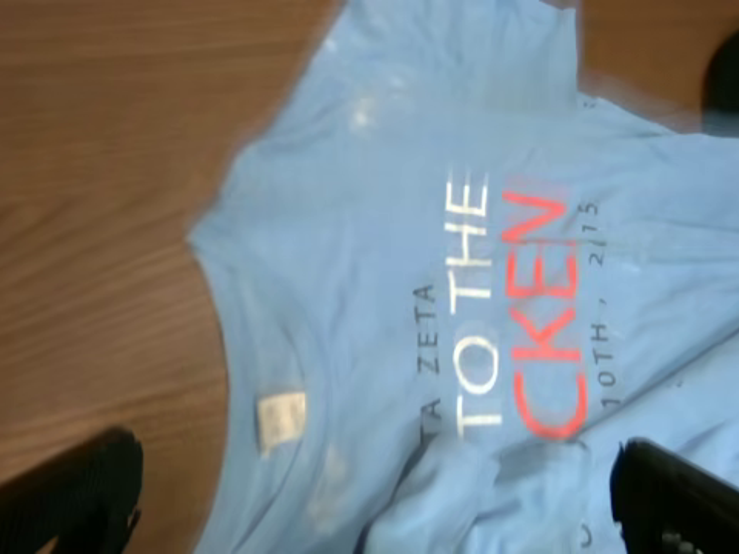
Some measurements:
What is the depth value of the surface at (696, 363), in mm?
Its depth is about 369 mm.
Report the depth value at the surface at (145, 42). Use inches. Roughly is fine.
12 in.
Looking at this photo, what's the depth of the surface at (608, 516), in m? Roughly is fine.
I'd say 0.32 m.
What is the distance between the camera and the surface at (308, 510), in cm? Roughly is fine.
Approximately 28 cm.
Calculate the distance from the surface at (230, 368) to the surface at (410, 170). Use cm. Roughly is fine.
17 cm or so.
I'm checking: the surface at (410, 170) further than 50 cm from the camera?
no
